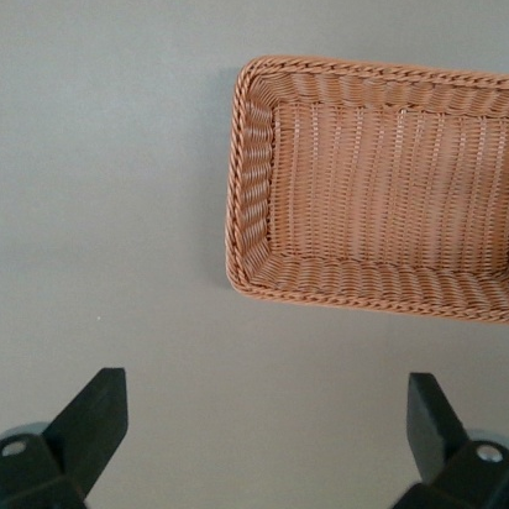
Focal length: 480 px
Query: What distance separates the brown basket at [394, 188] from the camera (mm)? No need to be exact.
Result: 535 mm
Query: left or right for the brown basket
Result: right
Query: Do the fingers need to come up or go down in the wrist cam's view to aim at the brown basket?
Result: up
